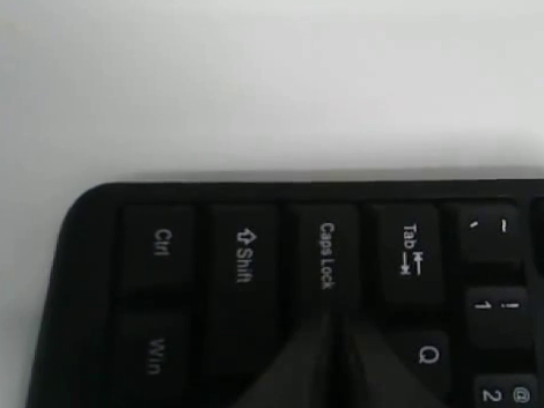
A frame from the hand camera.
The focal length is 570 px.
the keyboard @ 506,289 relative offset (hand frame) (centimetres; use signs: + is right and up and forward):
(+3.9, +1.3, +1.6)
